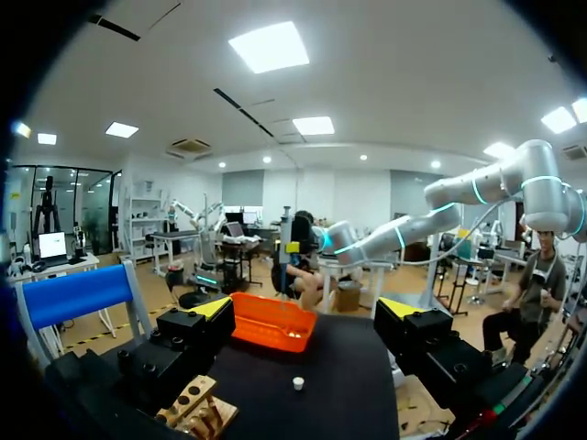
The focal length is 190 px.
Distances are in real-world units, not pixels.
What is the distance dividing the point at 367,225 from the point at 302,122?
10.799 feet

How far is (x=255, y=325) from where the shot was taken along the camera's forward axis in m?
0.458

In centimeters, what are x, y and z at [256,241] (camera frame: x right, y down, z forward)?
(-61.7, 16.1, 253.0)

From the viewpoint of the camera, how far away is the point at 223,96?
1.881m

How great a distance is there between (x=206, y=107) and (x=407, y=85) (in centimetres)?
259.5

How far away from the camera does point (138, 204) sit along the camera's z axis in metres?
3.316

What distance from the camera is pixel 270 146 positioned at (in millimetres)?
3849

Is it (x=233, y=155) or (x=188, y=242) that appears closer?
(x=233, y=155)

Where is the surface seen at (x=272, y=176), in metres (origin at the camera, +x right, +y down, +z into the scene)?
(-0.887, -1.562, 5.555)

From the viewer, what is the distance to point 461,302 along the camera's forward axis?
207.3 centimetres

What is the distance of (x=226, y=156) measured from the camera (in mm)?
4129

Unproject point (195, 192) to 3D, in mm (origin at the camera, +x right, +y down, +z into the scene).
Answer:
(-3206, -1121, 5133)

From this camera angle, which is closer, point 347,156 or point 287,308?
point 287,308

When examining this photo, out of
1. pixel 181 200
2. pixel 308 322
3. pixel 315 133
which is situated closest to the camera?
pixel 308 322

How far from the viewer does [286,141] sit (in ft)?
12.122

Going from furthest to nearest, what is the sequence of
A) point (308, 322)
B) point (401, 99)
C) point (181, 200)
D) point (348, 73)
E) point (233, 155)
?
point (181, 200) → point (233, 155) → point (401, 99) → point (348, 73) → point (308, 322)

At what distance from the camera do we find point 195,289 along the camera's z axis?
2495 millimetres

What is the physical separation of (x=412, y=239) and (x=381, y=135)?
318.6cm

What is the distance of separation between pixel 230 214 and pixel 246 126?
3305mm

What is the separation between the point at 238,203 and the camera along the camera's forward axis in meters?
5.844

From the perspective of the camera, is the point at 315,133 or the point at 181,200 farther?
the point at 181,200

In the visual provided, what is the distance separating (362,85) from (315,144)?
1996 mm

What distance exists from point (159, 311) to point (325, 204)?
179.70 inches
